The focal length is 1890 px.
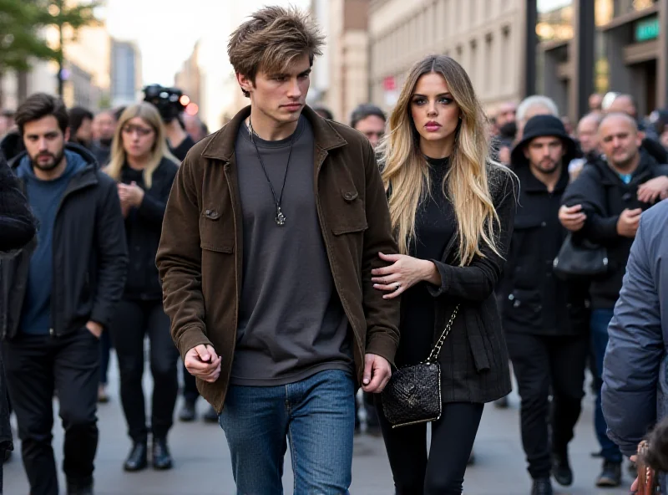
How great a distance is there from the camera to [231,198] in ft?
19.9

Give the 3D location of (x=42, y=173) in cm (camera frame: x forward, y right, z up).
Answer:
(997, -154, 39)

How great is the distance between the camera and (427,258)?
712 centimetres

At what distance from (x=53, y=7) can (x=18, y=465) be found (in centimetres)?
4246

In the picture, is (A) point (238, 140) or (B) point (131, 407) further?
(B) point (131, 407)

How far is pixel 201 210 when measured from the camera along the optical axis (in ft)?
20.4

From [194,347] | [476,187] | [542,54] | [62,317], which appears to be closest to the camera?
[194,347]

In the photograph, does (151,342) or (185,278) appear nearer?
(185,278)

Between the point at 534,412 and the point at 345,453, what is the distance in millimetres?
4230

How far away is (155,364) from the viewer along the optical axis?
11594 mm

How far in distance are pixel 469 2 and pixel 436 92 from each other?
57.7m

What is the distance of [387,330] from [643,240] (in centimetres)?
118

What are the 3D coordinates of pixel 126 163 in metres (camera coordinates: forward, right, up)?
(12.38, -1.36, 0.55)

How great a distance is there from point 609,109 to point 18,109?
8.17 meters

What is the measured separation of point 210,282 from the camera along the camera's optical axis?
617cm

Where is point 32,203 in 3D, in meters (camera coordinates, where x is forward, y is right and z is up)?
(9.82, -1.57, 0.23)

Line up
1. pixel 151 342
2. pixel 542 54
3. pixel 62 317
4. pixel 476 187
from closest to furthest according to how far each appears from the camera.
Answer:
pixel 476 187 → pixel 62 317 → pixel 151 342 → pixel 542 54

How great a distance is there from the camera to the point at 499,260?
7.20 meters

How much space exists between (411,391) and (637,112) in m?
12.0

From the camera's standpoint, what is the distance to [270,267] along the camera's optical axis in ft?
19.8

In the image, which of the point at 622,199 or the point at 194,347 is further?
the point at 622,199

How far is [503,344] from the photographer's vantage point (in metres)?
7.23

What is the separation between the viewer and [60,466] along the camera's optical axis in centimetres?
1194
